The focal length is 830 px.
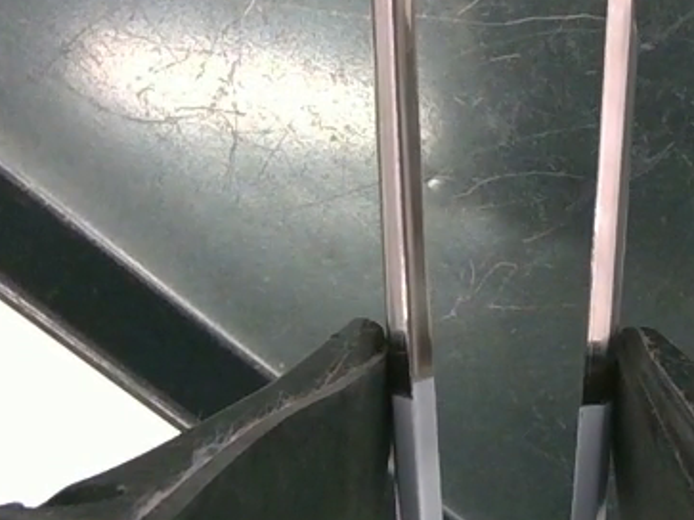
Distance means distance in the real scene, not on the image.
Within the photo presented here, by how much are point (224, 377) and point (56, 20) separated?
4.10 inches

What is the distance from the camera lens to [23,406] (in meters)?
0.28

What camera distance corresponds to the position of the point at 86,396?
0.896ft

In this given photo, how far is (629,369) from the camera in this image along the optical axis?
0.12 m

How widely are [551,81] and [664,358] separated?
10.9 centimetres

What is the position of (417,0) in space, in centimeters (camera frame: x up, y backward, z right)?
(6.4, -20.3, 1.8)

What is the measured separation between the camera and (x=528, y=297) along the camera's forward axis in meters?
0.23

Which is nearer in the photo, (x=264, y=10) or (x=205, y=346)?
(x=264, y=10)

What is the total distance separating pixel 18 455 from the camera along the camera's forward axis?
0.943 feet

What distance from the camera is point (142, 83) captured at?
22.8 cm

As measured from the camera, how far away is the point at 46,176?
0.24 metres

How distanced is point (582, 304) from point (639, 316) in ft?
0.05

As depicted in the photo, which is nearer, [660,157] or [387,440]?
[387,440]

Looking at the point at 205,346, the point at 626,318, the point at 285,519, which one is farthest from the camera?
the point at 205,346

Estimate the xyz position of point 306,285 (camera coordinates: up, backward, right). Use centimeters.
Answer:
(-0.7, -24.1, -1.0)

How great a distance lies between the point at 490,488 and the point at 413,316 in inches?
5.42

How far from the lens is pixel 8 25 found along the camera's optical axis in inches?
9.04

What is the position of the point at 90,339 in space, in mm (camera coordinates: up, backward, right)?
(-21, -235, -65)

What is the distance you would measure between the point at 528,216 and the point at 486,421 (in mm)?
66

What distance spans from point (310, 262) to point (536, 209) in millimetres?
65

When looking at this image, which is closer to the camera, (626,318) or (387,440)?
(387,440)

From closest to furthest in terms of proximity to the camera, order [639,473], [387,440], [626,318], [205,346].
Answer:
[639,473], [387,440], [626,318], [205,346]

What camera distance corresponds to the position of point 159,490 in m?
0.08
